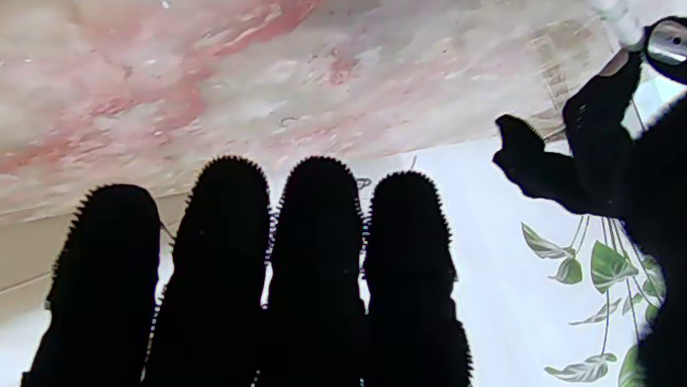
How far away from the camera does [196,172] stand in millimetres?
507

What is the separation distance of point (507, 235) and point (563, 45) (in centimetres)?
34.6

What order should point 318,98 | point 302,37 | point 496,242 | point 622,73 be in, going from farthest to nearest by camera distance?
1. point 496,242
2. point 318,98
3. point 302,37
4. point 622,73

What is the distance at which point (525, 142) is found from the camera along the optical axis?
28.5 cm

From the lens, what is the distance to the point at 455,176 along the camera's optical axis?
2.570 ft

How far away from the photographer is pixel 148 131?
37.4 centimetres

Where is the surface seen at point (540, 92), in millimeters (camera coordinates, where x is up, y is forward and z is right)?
(108, 643, 216)

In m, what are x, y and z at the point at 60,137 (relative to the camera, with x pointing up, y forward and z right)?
(0.035, 0.337, -0.176)

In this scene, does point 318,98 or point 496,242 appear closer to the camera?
point 318,98

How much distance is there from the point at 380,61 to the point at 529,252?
0.496 metres

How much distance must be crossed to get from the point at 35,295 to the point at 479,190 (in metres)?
0.575

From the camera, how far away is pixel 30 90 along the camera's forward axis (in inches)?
10.82

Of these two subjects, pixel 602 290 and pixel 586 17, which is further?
pixel 602 290

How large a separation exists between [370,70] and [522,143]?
0.152 m

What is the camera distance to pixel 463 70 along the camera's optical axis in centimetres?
47.6

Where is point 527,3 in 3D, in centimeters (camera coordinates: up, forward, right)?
(12.3, 38.8, 11.9)

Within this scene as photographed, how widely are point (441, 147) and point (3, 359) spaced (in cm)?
57.6

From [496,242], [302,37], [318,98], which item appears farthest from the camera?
[496,242]

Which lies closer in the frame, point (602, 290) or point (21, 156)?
point (21, 156)

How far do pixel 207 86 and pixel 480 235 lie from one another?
517mm

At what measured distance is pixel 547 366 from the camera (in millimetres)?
739

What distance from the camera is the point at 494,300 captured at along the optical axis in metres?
0.736

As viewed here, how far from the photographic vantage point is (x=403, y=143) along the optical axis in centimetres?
65.5
